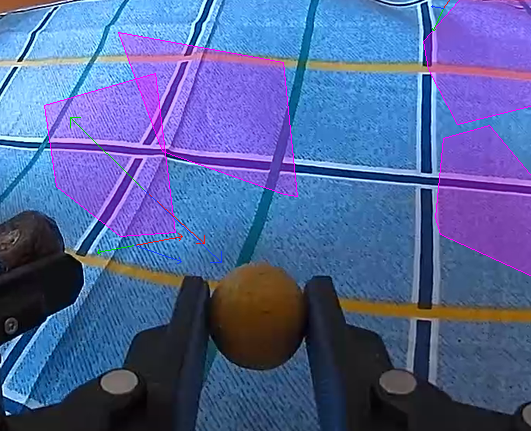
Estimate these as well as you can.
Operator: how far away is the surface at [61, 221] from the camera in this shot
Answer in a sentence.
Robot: From the viewpoint of this photo, the surface at [61, 221] is 23.4 centimeters away.
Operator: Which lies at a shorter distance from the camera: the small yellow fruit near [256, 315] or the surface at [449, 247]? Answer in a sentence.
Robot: In the depth comparison of the small yellow fruit near [256, 315] and the surface at [449, 247], the closer one is the small yellow fruit near [256, 315].
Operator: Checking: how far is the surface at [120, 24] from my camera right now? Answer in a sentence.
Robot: The surface at [120, 24] sits 33.2 centimeters from the camera.
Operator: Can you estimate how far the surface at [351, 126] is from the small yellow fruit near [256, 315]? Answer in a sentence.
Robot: The direct distance between the small yellow fruit near [256, 315] and the surface at [351, 126] works out to 17.2 centimeters.
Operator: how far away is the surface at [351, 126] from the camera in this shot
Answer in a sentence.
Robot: The surface at [351, 126] has a depth from the camera of 25.8 centimeters.
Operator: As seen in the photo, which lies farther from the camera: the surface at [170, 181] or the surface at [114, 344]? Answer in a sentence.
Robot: Measured from the camera, the farther of the surface at [170, 181] and the surface at [114, 344] is the surface at [170, 181].
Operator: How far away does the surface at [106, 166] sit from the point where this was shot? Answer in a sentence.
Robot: By my estimate, the surface at [106, 166] is 26.1 centimeters from the camera.
